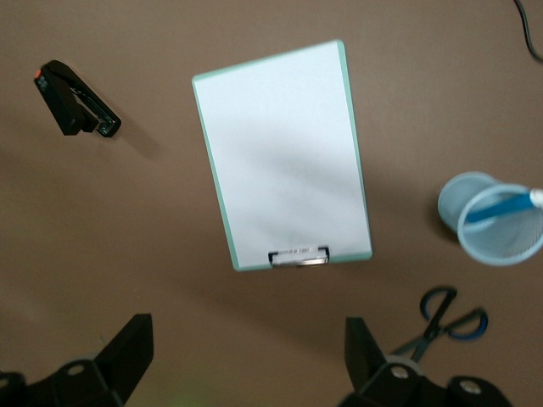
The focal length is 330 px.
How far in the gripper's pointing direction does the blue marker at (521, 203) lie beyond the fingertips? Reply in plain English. Measured along the approach axis, the fingertips are short of the blue marker at (521, 203) by 0.175 m.
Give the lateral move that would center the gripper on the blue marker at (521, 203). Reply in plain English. The left-right offset of the blue marker at (521, 203) with respect to the end effector is 0.268 m to the right.
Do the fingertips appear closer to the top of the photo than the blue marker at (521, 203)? No.
